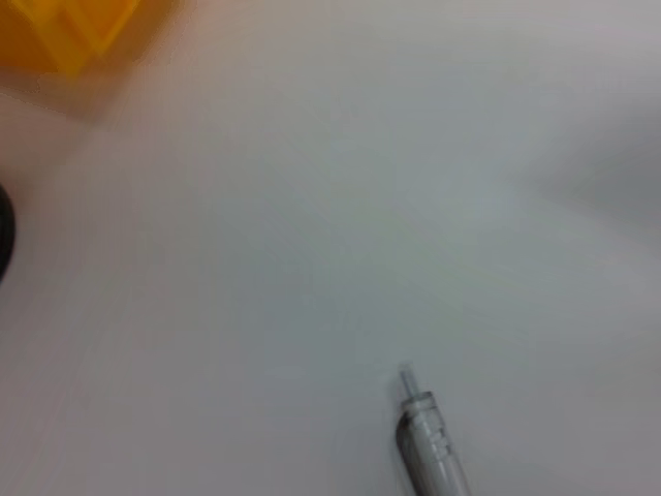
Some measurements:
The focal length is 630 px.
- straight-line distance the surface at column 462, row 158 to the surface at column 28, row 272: 0.168 meters.
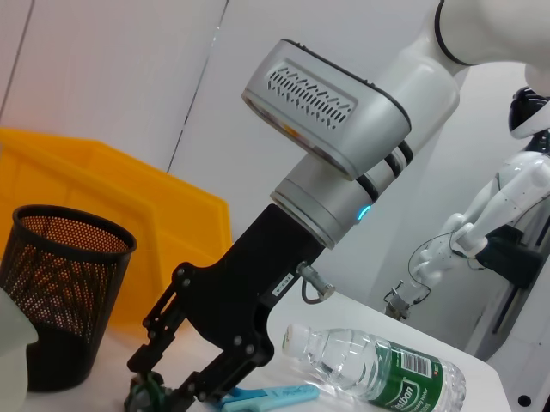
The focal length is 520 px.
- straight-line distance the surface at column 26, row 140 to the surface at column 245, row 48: 0.458 meters.
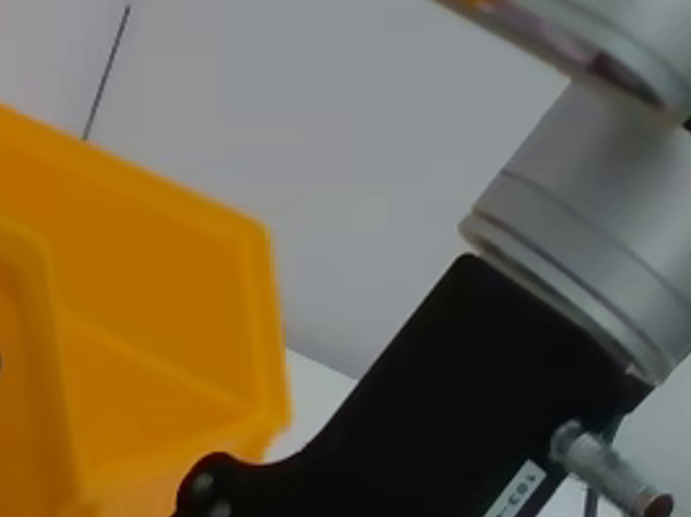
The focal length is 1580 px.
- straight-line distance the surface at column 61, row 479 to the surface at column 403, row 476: 0.136 meters.
